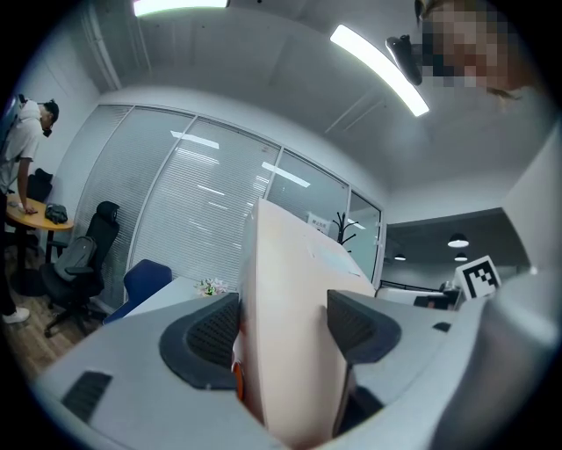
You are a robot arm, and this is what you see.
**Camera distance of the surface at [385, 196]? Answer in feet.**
Approximately 6.8 feet.

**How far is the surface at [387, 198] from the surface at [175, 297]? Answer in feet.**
The distance is about 10.3 feet.

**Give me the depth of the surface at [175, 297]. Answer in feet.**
Looks like 1.9 feet.

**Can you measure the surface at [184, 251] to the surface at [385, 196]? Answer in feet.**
About 10.2 feet.

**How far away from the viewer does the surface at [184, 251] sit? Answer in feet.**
It's about 3.2 feet away.

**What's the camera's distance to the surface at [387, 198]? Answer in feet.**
Roughly 6.8 feet from the viewpoint.

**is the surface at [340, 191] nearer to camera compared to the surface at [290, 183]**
No

